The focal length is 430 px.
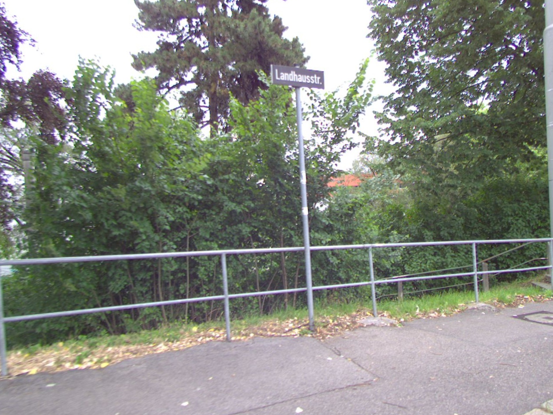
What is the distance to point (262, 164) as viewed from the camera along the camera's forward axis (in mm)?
6877

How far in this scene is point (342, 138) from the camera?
255 inches

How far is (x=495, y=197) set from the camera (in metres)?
12.2

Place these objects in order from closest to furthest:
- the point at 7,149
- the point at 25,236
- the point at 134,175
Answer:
1. the point at 25,236
2. the point at 134,175
3. the point at 7,149

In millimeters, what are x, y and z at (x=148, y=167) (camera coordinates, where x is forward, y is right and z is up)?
(5607, -1661, 504)

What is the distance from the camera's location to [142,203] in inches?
220

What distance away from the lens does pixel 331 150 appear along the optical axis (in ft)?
21.6

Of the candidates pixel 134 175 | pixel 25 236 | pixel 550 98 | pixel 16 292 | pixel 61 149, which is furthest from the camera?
pixel 550 98

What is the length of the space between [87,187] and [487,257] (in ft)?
33.1

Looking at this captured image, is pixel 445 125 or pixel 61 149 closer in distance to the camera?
pixel 61 149

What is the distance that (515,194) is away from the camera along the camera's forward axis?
1230cm

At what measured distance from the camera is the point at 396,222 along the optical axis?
1289 centimetres

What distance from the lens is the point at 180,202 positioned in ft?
20.3

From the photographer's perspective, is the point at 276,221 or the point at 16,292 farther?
the point at 16,292

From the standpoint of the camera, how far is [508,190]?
41.1 feet

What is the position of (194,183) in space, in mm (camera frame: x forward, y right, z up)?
(6621, -1260, 348)

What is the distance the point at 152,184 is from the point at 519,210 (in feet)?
33.2

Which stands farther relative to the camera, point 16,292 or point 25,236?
point 16,292

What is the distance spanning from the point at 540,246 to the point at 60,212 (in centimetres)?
1091

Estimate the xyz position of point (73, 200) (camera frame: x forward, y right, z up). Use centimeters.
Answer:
(484, -229, 7)

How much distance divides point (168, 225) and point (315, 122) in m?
2.71

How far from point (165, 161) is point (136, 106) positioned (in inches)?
53.4

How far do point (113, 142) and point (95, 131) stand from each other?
57cm
